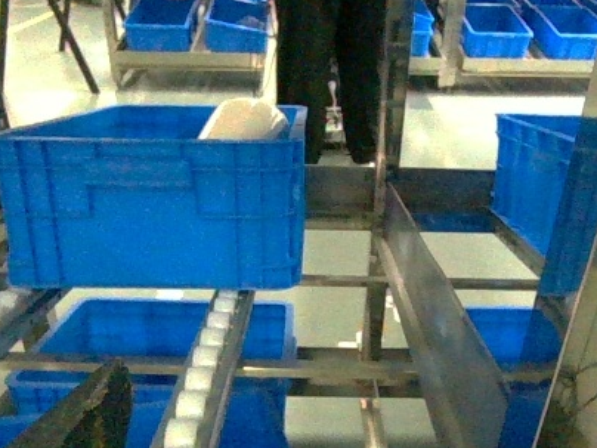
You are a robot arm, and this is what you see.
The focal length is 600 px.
The camera's distance to the blue crate at 147,195 comes out to 61.4cm.
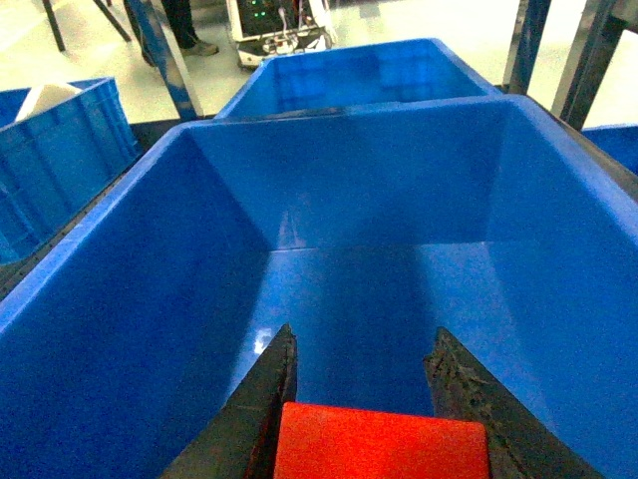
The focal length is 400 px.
The camera's distance to the red block at 381,441 comes out to 6.6cm.
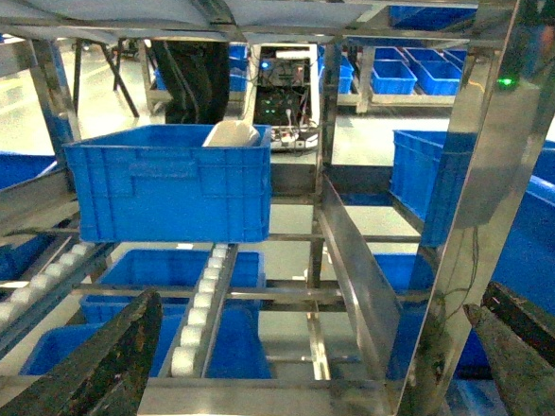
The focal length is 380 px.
The camera's distance to the deep blue crate at 165,184 comes out to 60.8cm.
